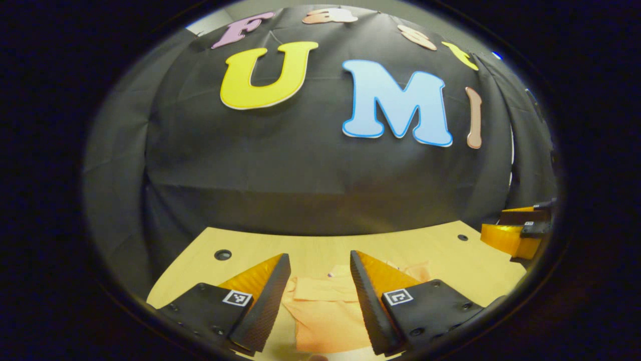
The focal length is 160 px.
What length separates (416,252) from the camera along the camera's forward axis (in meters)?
0.40

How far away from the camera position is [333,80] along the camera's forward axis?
1.342 feet

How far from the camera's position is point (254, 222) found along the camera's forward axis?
51.1 cm

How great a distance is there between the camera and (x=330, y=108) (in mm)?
430

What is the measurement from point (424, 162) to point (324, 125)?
1.156 feet

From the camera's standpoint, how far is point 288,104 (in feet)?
1.39

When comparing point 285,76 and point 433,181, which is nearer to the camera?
point 285,76

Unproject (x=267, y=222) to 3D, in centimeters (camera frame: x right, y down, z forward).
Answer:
(-18.3, 14.1, 51.1)

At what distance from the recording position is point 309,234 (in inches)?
20.83

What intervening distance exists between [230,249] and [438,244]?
701 millimetres

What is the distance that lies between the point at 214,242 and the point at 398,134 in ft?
2.36

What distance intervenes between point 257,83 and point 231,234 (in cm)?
60.5

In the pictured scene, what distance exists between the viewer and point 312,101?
42.3 cm

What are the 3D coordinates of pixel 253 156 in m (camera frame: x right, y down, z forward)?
(-0.207, -0.101, 0.452)

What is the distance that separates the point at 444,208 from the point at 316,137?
59.8cm

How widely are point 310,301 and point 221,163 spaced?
51.6 cm

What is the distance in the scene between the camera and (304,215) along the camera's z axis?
0.50 m

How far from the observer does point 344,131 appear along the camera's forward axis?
442 millimetres

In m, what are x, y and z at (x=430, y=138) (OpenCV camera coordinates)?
(0.364, -0.179, 0.420)
